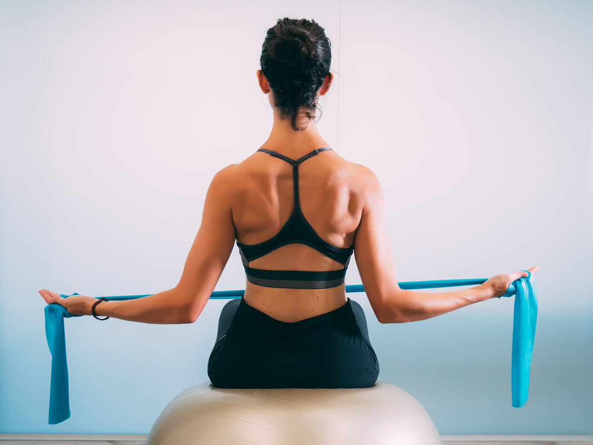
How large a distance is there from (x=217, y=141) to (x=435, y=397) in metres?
1.63

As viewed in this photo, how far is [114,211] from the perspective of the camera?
2.25m

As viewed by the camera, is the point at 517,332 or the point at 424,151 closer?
the point at 517,332

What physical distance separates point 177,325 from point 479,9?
2.05m

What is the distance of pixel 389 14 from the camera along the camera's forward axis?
85.3 inches

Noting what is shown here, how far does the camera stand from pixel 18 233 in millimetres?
2263

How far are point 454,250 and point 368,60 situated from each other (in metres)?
0.97

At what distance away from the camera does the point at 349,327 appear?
1332 millimetres

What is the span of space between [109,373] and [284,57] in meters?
1.83

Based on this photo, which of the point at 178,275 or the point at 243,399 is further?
the point at 178,275

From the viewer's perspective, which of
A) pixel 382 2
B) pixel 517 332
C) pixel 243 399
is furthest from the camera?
pixel 382 2

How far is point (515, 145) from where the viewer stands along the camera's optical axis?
223 cm

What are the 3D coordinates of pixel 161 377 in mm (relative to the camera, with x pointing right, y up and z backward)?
(-656, -752, -2340)

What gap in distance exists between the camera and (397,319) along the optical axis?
1.31m

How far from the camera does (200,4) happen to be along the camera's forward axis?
217cm

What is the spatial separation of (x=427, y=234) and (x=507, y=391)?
0.89 m

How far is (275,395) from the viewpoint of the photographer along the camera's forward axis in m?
1.18

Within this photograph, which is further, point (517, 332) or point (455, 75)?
point (455, 75)

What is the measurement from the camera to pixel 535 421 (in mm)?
2360

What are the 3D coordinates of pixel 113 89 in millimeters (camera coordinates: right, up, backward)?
(-830, 604, -2191)

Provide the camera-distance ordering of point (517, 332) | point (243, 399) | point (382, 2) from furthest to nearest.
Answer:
point (382, 2) → point (517, 332) → point (243, 399)

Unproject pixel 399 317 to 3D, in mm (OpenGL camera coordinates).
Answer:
(277, -256, -1300)

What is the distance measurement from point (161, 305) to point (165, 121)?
1200 mm
